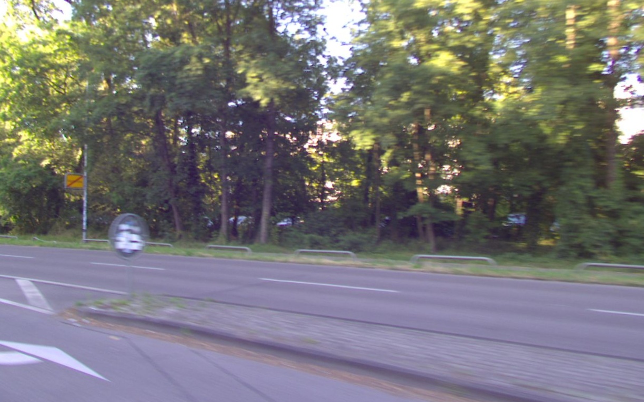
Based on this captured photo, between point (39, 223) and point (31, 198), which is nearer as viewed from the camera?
point (31, 198)

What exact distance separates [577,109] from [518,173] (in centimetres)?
515

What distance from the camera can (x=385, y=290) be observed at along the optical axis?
9.78m

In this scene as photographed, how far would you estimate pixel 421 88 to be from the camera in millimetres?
16573

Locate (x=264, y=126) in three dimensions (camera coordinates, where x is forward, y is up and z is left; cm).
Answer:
(2247, 312, 249)

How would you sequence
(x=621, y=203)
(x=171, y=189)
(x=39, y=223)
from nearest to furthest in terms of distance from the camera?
(x=621, y=203)
(x=171, y=189)
(x=39, y=223)

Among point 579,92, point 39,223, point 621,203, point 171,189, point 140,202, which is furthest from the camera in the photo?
point 39,223

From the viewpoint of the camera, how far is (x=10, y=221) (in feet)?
92.4

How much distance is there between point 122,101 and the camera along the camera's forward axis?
1994cm

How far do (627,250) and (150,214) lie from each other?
73.5 feet

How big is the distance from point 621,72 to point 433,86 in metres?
5.00

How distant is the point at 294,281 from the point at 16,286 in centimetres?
572

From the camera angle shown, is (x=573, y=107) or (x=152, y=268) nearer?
(x=152, y=268)

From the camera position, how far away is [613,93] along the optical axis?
1313 centimetres

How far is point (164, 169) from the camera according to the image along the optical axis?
2512 cm

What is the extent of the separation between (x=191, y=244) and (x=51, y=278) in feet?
41.3

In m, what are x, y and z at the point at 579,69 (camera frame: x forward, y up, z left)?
(14.95, 3.37, -6.69)

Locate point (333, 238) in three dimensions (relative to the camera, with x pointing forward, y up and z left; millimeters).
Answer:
(20564, -1431, -397)

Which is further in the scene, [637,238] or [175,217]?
[175,217]

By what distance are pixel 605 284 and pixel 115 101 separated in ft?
66.5

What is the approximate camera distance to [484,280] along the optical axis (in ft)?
36.5

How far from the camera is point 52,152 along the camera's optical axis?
89.7 feet

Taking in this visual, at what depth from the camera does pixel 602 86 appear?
13159 millimetres
